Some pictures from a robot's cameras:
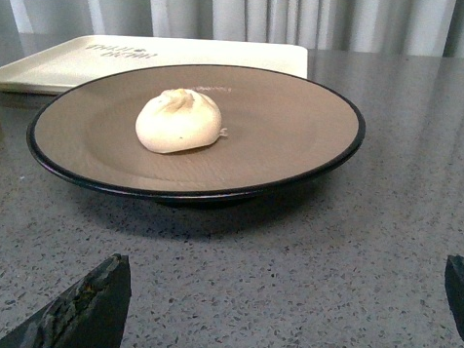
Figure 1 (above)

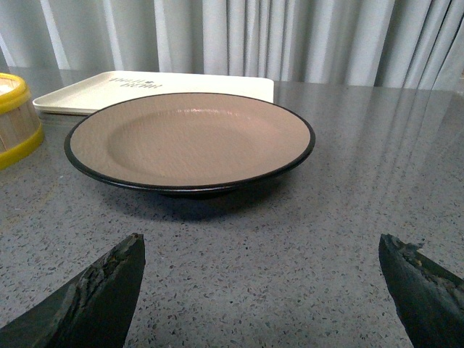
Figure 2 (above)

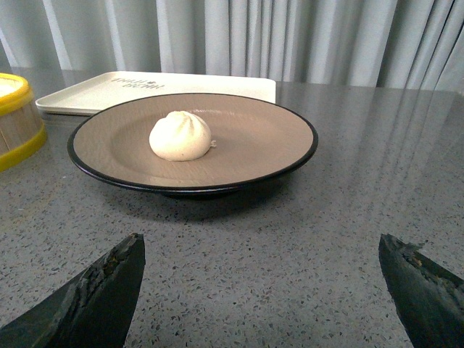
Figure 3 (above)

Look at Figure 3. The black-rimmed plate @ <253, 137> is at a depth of 12.2 inches.
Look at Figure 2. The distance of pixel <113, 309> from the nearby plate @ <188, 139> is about 9.7 inches.
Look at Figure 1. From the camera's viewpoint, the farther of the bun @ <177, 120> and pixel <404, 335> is the bun @ <177, 120>.
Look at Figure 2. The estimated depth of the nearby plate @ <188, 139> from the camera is 12.3 inches.
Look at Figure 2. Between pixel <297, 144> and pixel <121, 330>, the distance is 8.0 inches.
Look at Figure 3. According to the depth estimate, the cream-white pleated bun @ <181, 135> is 9.9 inches from the camera.
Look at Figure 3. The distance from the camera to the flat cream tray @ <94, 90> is 22.8 inches.
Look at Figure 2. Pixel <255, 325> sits 6.1 inches from the camera.
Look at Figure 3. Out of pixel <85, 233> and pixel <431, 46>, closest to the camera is pixel <85, 233>.
